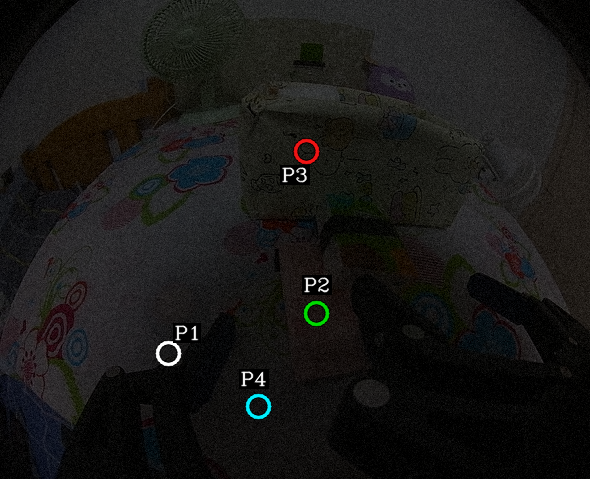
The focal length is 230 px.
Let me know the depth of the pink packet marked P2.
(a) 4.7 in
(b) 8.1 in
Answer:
a
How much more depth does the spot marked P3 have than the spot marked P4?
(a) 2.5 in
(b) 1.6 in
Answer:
b
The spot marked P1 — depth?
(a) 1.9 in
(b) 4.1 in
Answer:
b
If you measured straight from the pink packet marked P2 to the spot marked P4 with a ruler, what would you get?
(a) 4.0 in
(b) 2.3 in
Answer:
b
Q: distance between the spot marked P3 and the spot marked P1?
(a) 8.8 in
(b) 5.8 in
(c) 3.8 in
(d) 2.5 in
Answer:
b
